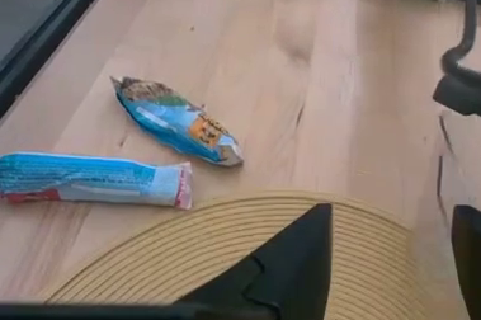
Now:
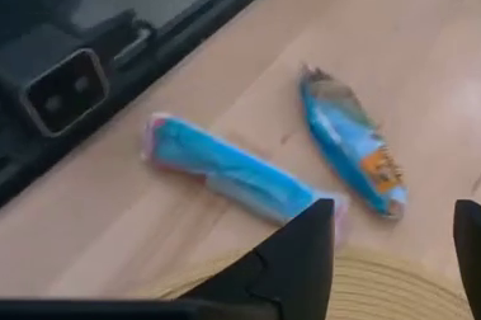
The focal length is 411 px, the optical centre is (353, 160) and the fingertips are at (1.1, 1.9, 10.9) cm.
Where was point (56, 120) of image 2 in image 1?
out of view
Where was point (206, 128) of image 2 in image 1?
[41, 152]
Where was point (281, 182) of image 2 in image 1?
[124, 168]
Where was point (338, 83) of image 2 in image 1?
[147, 82]
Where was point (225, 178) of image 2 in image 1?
[73, 184]
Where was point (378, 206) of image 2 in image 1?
[215, 158]
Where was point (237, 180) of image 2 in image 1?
[84, 180]
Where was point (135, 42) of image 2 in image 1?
out of view
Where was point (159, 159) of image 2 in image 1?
[5, 193]
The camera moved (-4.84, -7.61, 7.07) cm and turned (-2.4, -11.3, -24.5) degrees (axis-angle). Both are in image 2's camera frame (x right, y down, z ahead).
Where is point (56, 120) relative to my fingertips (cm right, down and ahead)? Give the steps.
Match in image 1: out of view, so can't triangulate
Depth by eye ≈ 22.2 cm
Right of the camera ≈ -16.3 cm
Down from the camera ≈ -2.2 cm
Offset = (right, down, depth) - fingertips = (-16.3, -2.2, 22.2) - (1.1, 1.9, 10.9) = (-17.4, -4.1, 11.3) cm
Between the fingers? no
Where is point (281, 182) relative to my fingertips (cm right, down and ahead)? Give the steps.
Match in image 1: (124, 168)
Lens distortion: small
Without the rotation = (124, 168) rotated by (2.4, 11.3, 24.5) degrees = (237, 79)
Disparity in y = 79 - 182 = -103 px
Pixels from centre = 79 - 160 = -81 px
Depth = (focal length * move down - pixels from centre * move ahead) / disparity = (411 * (-7.61) - (-81) * 7.07) / (-103) = (-3127.71 - (-572.67)) / (-103) = -2555.04 / (-103) = 24.8 cm
Right of the camera = (x - centre x) * depth / focal length = (281 - 353) * 24.8 / 411 = -4.3 cm
Down from the camera = (y - centre y) * depth / focal length = (182 - 160) * 24.8 / 411 = 1.3 cm
Offset = (right, down, depth) - fingertips = (-4.3, 1.3, 24.8) - (1.1, 1.9, 10.9) = (-5.4, -0.6, 13.9) cm
Between the fingers? no
